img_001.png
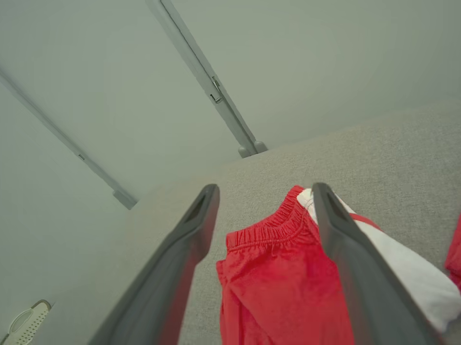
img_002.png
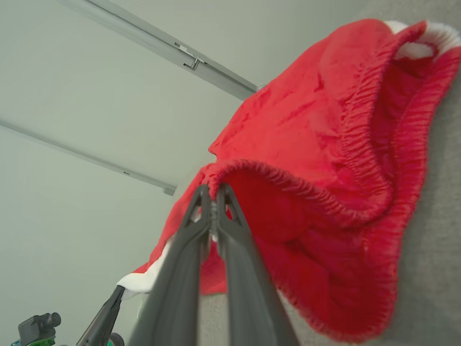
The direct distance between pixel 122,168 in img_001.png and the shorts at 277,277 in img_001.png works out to 117.0 cm.
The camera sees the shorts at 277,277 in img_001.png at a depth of 18.1 cm.
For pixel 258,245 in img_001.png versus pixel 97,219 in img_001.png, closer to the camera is pixel 258,245 in img_001.png.
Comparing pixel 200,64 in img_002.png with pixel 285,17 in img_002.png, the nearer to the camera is pixel 285,17 in img_002.png.
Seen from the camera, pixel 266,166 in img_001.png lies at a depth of 39.2 cm.
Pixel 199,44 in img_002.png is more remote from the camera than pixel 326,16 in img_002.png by 9.6 cm.
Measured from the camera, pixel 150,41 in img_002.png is 56.4 cm away.
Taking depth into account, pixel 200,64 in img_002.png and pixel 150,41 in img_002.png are 13.7 cm apart.
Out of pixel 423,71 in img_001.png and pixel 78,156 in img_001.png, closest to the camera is pixel 423,71 in img_001.png.
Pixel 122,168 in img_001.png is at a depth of 120.7 cm.
